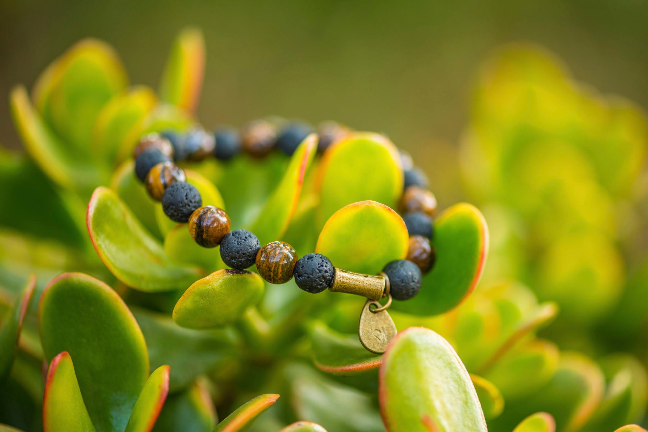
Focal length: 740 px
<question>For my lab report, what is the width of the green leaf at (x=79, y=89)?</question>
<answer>0.017 m</answer>
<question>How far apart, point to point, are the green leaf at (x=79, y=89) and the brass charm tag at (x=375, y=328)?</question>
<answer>0.100 m</answer>
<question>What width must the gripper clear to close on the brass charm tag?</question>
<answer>0.007 m</answer>
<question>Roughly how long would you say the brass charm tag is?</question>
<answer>0.010 m</answer>
